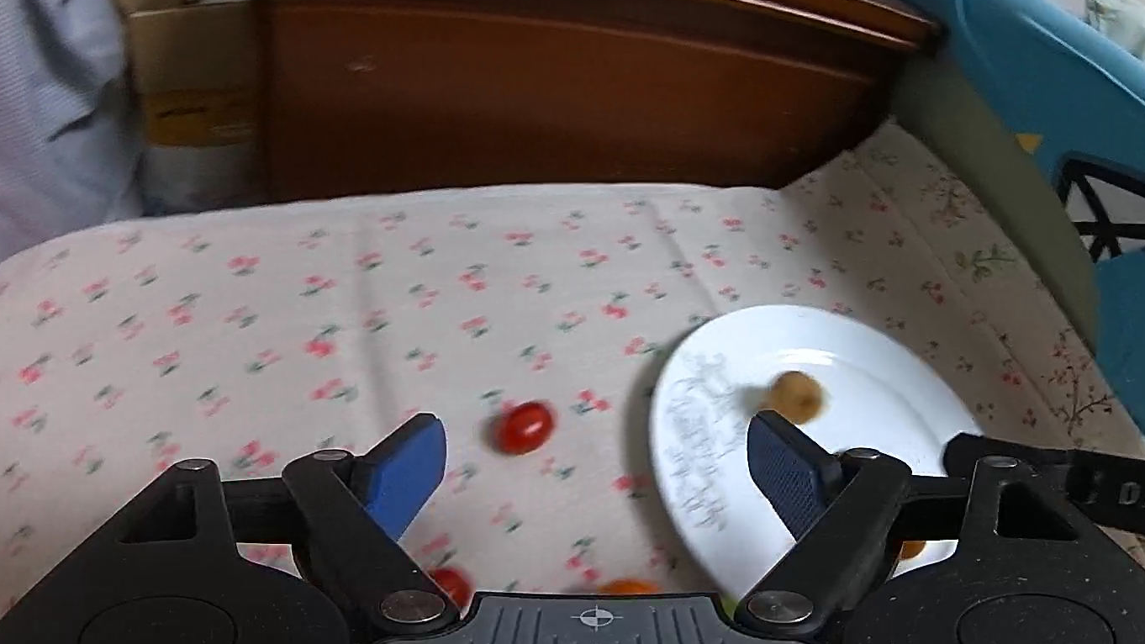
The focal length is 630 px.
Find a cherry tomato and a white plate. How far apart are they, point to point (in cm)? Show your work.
Cherry tomato: at (529, 421), depth ≈ 25.8 cm
White plate: at (889, 403), depth ≈ 32.8 cm
Gap in the image plane ≈ 19.6 cm
Depth gap = 32.8 − 25.8 = 7.0 cm
Distance = √(gap in the image plane² + depth gap²) = √(19.6² + 7.0²) = 20.8 cm
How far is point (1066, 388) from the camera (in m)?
0.30
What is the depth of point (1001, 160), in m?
0.36
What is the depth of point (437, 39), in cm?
34.6
